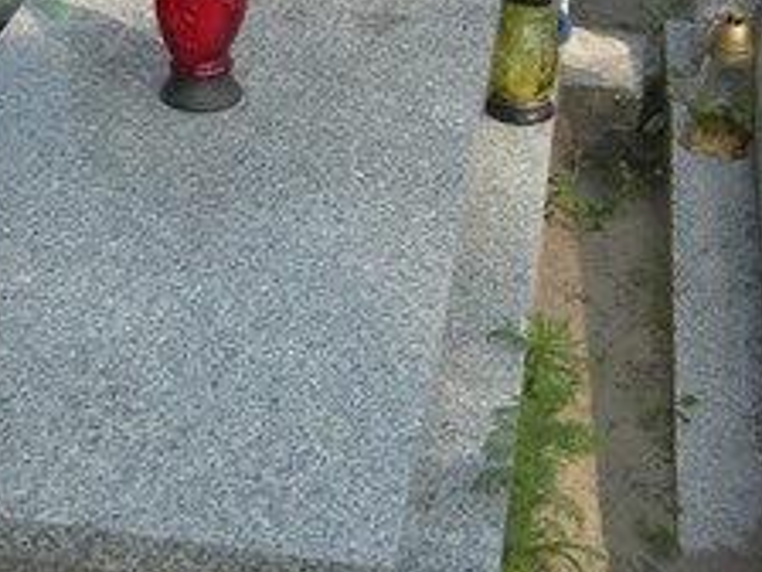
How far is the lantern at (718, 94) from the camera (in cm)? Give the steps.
Edges: (738, 13), (712, 157)
Real span ≈ 25.6 cm
Span in pixels = √((738 - 712)² + (157 - 13)²) = 146 px
Focal length ≈ 1760 px
Depth = focal length × real span / span in pixels = 1760 × 25.6 / 146 = 308.6 cm
